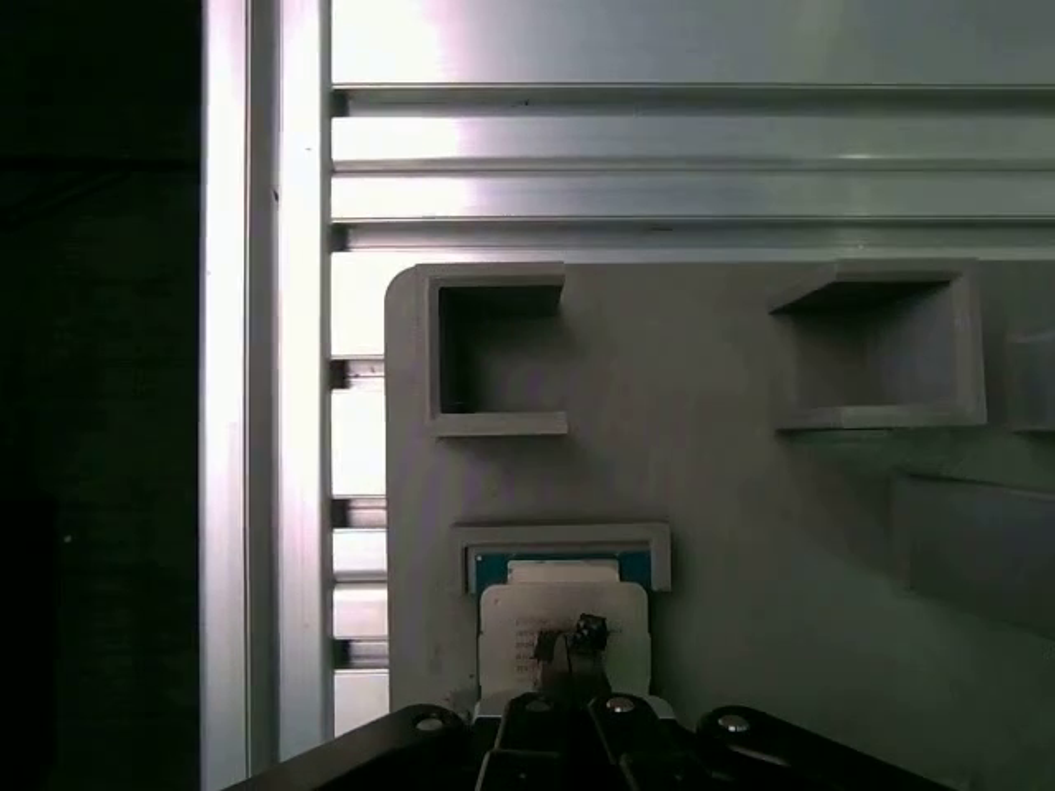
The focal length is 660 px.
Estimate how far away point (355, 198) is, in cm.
19.1
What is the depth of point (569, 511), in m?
0.181
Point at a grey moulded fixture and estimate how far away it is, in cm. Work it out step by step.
Pixel: (881, 338)
Endpoints: (782, 348), (981, 339)
Apparent span = sqrt((981 - 782)**2 + (348 - 339)**2) = 199 px
True span ~ 4.9 cm
Depth = focal length * true span / apparent span = 660 * 4.9 / 199 = 16.3 cm
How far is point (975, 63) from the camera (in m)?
0.193
